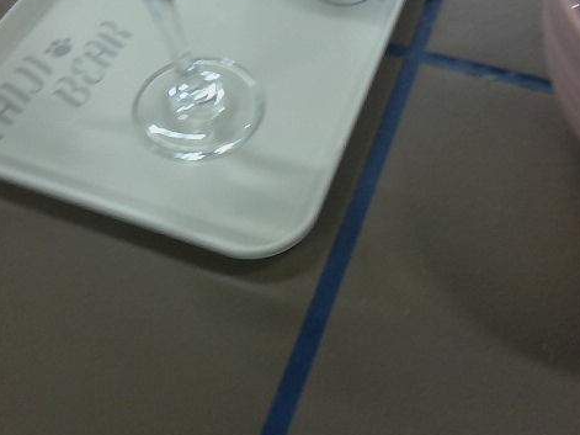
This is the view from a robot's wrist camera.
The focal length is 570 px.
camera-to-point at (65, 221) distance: 28.5 cm
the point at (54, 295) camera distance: 26.6 cm
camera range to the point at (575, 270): 25.3 cm
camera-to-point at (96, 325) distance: 25.8 cm
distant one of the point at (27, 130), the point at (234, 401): the point at (27, 130)
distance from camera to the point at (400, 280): 25.7 cm
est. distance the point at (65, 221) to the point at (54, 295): 3.8 cm
